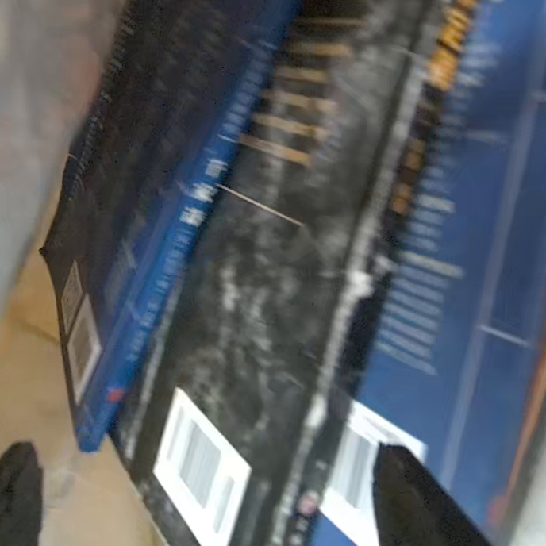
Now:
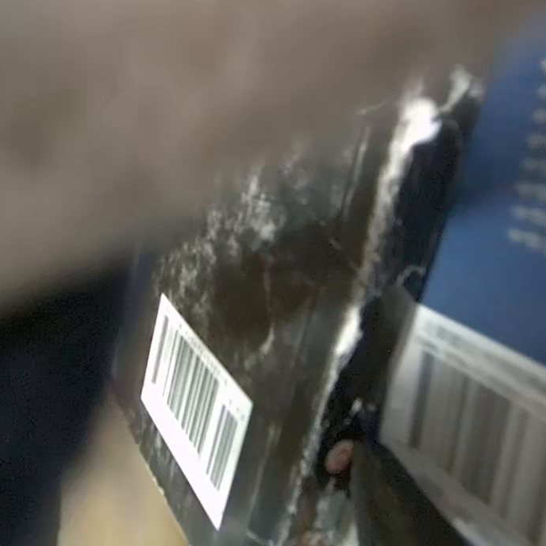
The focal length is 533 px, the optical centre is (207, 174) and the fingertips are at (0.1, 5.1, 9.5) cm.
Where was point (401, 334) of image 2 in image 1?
[337, 422]
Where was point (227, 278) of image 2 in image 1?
[233, 376]
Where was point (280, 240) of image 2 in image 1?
[273, 350]
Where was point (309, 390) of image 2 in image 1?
[290, 454]
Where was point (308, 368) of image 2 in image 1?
[291, 438]
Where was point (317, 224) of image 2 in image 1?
[299, 342]
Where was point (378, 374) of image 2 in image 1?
[330, 442]
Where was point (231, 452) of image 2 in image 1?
[230, 506]
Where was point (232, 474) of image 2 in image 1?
[232, 522]
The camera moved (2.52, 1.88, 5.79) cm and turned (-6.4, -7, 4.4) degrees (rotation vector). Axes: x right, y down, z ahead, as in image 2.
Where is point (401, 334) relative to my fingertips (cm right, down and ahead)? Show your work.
In image 1: (337, 422)
Lens distortion: small, but non-square pixels can throw off triangulation
Estimated depth ≈ 8.6 cm
Right of the camera ≈ 3.1 cm
Down from the camera ≈ 2.4 cm
From the fingertips = (right, down, depth) - fingertips = (3.1, 2.4, 8.6) - (0.1, 5.1, 9.5) = (3.0, -2.7, -0.9) cm
Between the fingers? no
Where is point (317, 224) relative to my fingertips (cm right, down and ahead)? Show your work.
In image 1: (299, 342)
Lens distortion: small, but non-square pixels can throw off triangulation
Estimated depth ≈ 9.4 cm
Right of the camera = (x - centre x) · depth / focal length = (317 - 207) · 9.4 / 533 = 1.9 cm
Down from the camera = (y - centre y) · depth / focal length = (224 - 174) · 9.4 / 533 = 0.9 cm
From the fingertips = (right, down, depth) - fingertips = (1.9, 0.9, 9.4) - (0.1, 5.1, 9.5) = (1.8, -4.2, -0.1) cm
Between the fingers? no
